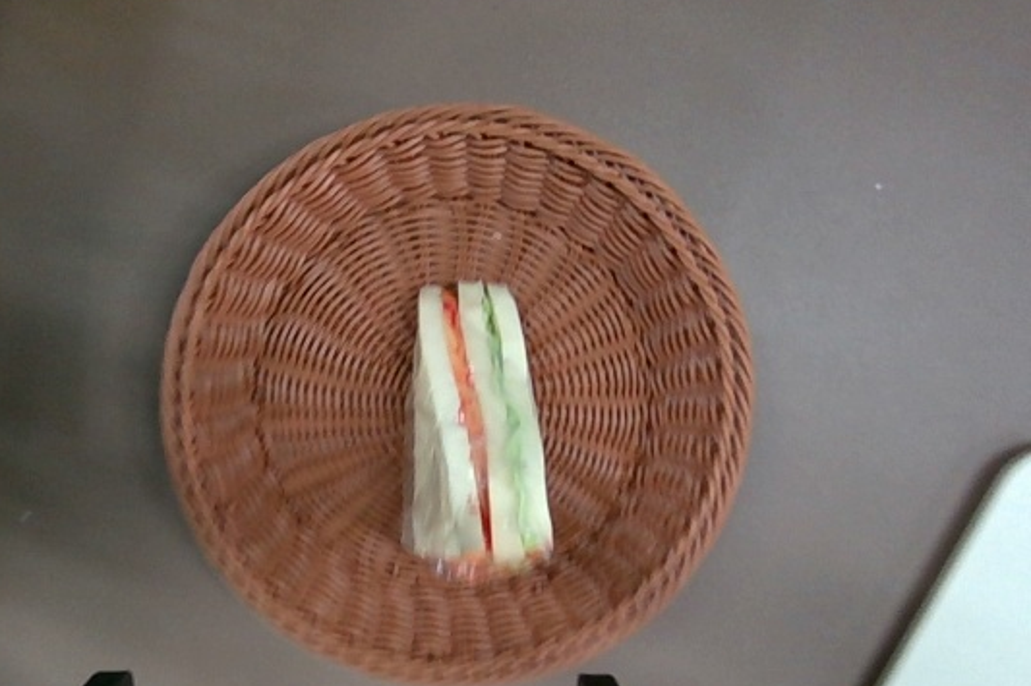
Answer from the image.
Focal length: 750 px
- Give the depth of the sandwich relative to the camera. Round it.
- about 34 cm
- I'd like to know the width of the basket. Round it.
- about 29 cm
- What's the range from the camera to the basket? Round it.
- about 41 cm
